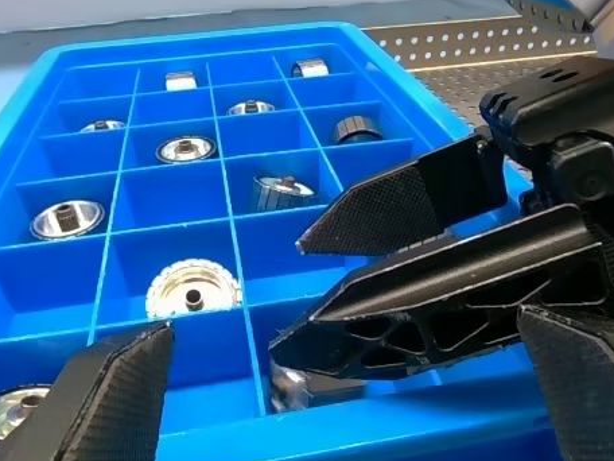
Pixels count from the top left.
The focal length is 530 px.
**Is it pixel (374, 151) or pixel (142, 279) that's farther from the camera?**
Pixel (374, 151).

**I need to know if pixel (280, 421) is closer than 3in to the camera.**
No.

**How far does the camera sit from pixel (611, 264)? Roughly is fine.**
Approx. 4in.

**In terms of depth, which comes first from the camera: pixel (585, 407) or pixel (8, 217)?**
Pixel (585, 407).

**What's the range from the camera to pixel (85, 155)? Roughly is fine.**
Approx. 11in.

**Work out how far pixel (142, 279) is from pixel (611, 264). Roughly is fine.**
Approx. 7in.

